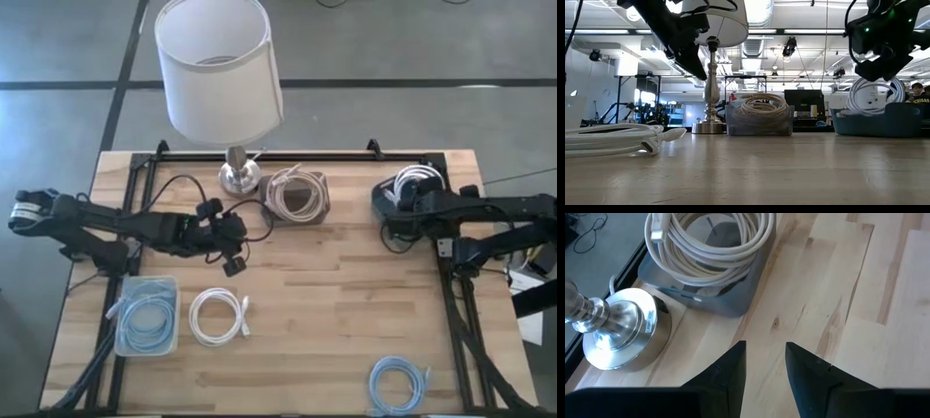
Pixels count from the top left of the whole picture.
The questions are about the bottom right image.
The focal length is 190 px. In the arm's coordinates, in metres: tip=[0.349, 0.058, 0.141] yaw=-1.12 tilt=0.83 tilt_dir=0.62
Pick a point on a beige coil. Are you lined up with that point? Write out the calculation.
Beige coil: at (707, 238)
Spot straight below the gripper: (777, 381)
Error right in the image ~ -0.112 m
Error up in the image ~ 0.256 m
Image right, in the arm's axes = (cos(yaw), sin(yaw)) = (cos(-1.12), sin(-1.12)) = (0.436, -0.900)
Image up, in the arm's axes = (-sin(yaw), cos(yaw)) = (0.900, 0.436)
Move = error right * image right + error up * image up = -0.112 * (0.436, -0.900) + 0.256 * (0.900, 0.436) = (0.182, 0.212) m
Target = tip + move = (0.349, 0.058) + (0.182, 0.212) = (0.531, 0.270) m
Length of the move = sqrt(0.182**2 + 0.212**2) = 0.279 m
Lined up (within 0.02 m)? 0.279 >= 0.02, so no
